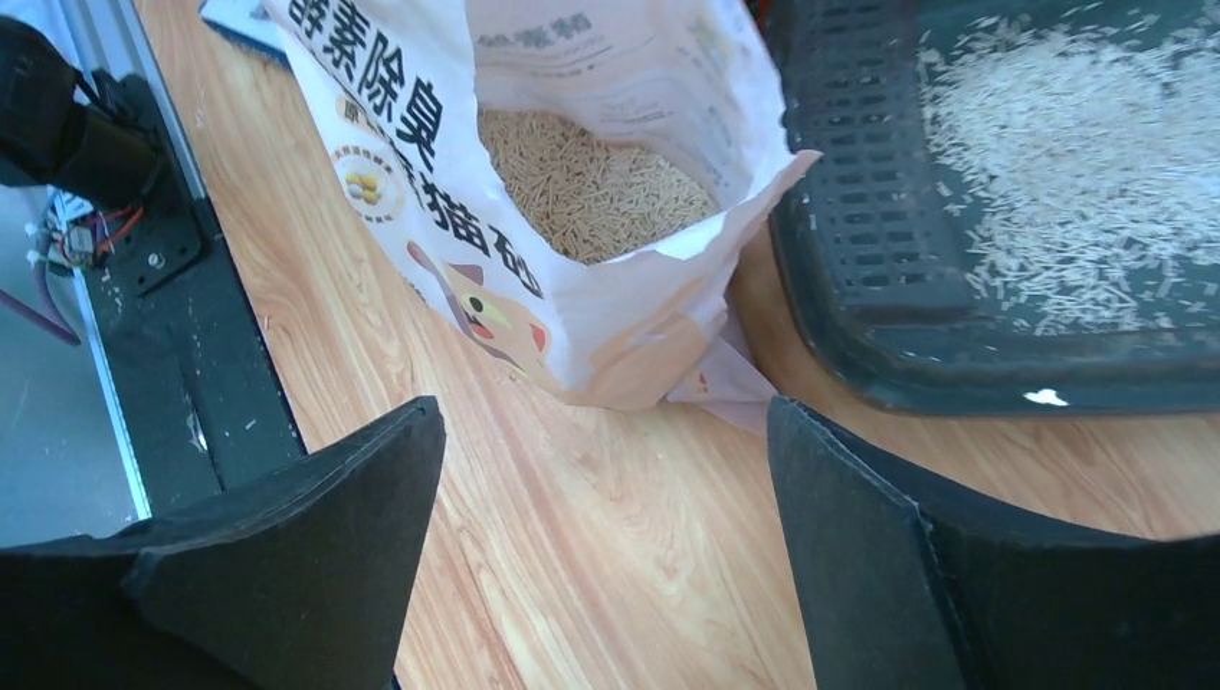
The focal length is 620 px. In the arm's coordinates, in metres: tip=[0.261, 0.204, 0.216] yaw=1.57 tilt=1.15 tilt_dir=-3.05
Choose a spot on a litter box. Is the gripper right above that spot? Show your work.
Litter box: at (892, 288)
Going straight down, the gripper lands at: (672, 468)
Error right in the picture ≈ 0.106 m
Error up in the picture ≈ 0.070 m
Picture right, in the arm's axes = (cos(yaw), sin(yaw)) = (cos(1.57), sin(1.57)) = (0.001, 1.000)
Picture up, in the arm's axes = (-sin(yaw), cos(yaw)) = (-1.000, 0.001)
Move = error right × picture right + error up × picture up = 0.106 × (0.001, 1.000) + 0.070 × (-1.000, 0.001) = (-0.070, 0.106) m
New position = tip + move = (0.261, 0.204) + (-0.070, 0.106) = (0.191, 0.310) m
Length of the move = √((-0.070)² + 0.106²) = 0.127 m
Lined up (within 0.02 m)? 0.127 ≥ 0.02, so no
